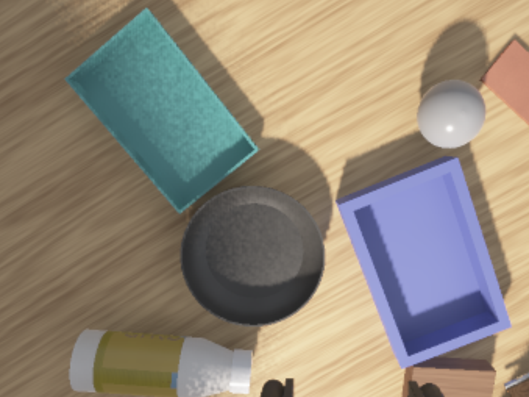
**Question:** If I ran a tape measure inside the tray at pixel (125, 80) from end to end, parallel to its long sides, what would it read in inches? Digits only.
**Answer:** 4.2

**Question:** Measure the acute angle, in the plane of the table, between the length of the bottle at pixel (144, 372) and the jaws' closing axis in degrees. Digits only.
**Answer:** 5

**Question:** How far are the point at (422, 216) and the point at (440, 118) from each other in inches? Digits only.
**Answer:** 3.0

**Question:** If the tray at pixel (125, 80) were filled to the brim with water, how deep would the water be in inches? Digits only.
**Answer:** 0.6

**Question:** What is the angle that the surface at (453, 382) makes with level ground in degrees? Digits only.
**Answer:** 0

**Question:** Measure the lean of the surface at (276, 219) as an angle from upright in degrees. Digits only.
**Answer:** 89

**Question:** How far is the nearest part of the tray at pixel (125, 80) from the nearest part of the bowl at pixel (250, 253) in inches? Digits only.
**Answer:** 0.2

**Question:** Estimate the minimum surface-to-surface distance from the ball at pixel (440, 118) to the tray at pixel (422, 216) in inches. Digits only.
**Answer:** 0.3

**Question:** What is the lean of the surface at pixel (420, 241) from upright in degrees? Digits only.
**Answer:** 90

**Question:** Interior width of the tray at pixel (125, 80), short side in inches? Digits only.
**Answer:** 2.5

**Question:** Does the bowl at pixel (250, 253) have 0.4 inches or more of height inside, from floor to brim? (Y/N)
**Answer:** Y.

